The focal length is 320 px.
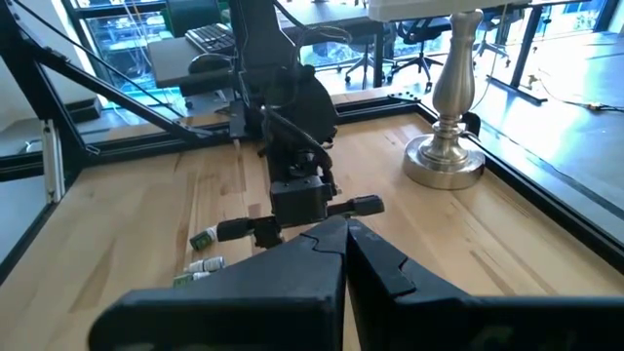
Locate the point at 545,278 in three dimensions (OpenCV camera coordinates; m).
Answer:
(0.260, 0.118, 0.357)

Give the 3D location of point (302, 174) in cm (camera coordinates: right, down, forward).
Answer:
(-1.5, -0.1, 31.2)

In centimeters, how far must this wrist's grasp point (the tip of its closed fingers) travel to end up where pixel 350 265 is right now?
2.2

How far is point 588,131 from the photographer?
220.1 cm

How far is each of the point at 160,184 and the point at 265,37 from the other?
35.3 centimetres

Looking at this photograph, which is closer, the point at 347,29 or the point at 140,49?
the point at 347,29

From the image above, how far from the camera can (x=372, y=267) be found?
0.070 m

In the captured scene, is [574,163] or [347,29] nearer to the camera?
[347,29]

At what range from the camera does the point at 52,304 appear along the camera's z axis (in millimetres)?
370

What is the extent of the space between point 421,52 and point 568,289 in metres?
3.460

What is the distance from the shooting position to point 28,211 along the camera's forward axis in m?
0.522

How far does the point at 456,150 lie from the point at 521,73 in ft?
10.065

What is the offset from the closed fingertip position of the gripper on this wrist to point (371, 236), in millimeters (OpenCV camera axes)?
(4, -1, -21)

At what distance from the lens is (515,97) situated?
2.751 metres

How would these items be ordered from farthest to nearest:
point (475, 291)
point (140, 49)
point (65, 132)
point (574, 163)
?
point (140, 49)
point (574, 163)
point (65, 132)
point (475, 291)

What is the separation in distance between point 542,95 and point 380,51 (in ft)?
4.785

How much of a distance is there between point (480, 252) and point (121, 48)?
4022 millimetres

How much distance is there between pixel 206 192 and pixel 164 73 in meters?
0.560

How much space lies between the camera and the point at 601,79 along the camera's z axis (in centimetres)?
290.1

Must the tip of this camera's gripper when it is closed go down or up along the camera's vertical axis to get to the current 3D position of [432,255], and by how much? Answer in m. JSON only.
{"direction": "down", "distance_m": 0.083}

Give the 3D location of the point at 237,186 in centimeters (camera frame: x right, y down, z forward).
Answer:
(-13.9, 2.0, 54.3)

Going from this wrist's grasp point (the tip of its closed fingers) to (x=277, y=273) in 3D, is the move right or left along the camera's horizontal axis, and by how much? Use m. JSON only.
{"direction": "left", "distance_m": 0.019}

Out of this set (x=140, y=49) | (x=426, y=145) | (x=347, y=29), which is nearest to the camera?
(x=426, y=145)

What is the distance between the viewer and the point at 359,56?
3548 mm

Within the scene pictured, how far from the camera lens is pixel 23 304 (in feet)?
1.222

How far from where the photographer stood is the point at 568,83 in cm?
288.0
